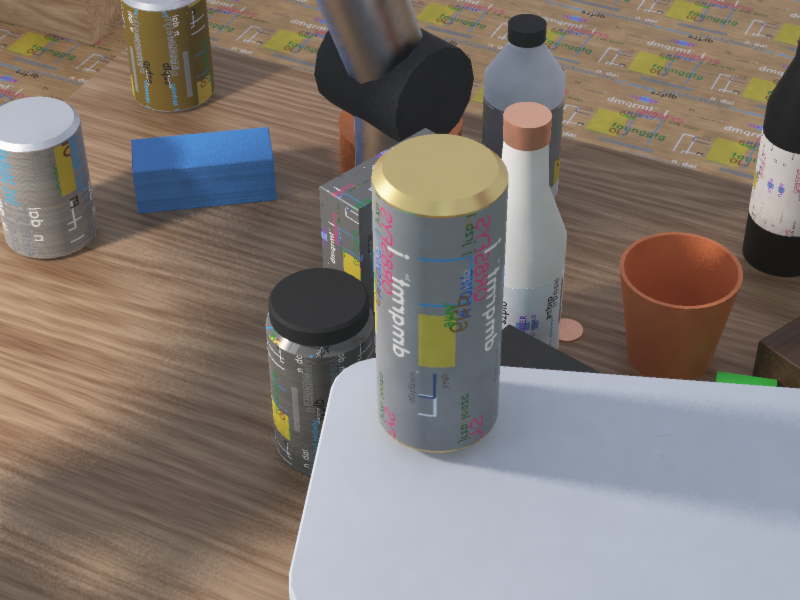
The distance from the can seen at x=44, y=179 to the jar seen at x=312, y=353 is 32.5 cm.
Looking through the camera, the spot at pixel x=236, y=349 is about 114.2 cm away.
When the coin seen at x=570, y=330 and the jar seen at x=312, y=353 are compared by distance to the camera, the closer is the jar.
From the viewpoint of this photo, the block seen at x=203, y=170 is 125.3 cm away.
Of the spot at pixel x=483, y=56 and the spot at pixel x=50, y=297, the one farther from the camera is the spot at pixel x=483, y=56.
